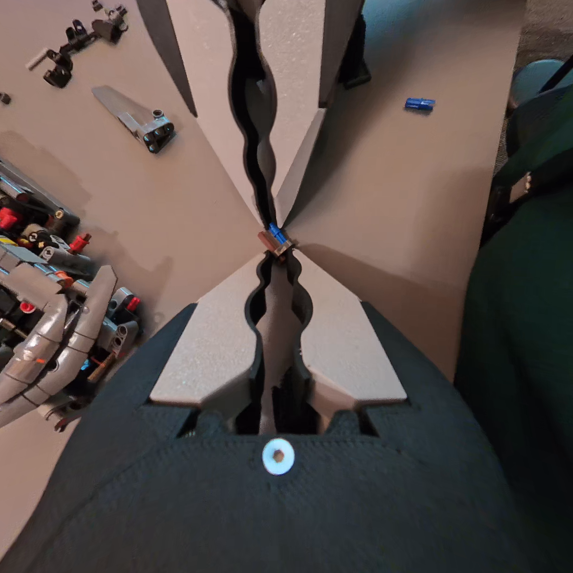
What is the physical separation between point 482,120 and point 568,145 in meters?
0.06

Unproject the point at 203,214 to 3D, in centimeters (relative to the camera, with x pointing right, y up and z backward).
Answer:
(-5.5, 4.8, -16.5)

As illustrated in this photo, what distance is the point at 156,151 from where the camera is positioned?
175 millimetres

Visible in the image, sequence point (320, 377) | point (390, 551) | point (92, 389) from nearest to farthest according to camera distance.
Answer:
point (390, 551) → point (320, 377) → point (92, 389)

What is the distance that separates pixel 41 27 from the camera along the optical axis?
8.36 inches

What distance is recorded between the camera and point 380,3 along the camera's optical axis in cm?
16.9

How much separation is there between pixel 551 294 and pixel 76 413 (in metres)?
0.23

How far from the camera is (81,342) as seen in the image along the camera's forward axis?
13.1 centimetres

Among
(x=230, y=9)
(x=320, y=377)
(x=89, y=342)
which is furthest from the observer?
(x=89, y=342)

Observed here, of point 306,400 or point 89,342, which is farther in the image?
point 89,342

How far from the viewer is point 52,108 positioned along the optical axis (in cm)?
19.7

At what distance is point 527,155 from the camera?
0.426ft

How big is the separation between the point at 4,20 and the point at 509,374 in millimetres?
464

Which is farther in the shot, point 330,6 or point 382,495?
point 330,6

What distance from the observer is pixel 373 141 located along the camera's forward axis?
6.16 inches

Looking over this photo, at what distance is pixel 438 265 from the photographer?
0.464ft

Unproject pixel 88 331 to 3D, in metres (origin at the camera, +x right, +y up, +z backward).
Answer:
(-0.104, -0.023, -0.131)

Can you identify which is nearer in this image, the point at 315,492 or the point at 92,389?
the point at 315,492

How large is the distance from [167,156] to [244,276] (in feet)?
0.42

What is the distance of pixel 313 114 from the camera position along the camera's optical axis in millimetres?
107

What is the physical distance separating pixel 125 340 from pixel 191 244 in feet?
0.22

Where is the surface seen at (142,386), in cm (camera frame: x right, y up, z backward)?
(-3.7, -2.6, -6.6)

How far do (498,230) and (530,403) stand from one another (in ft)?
0.27
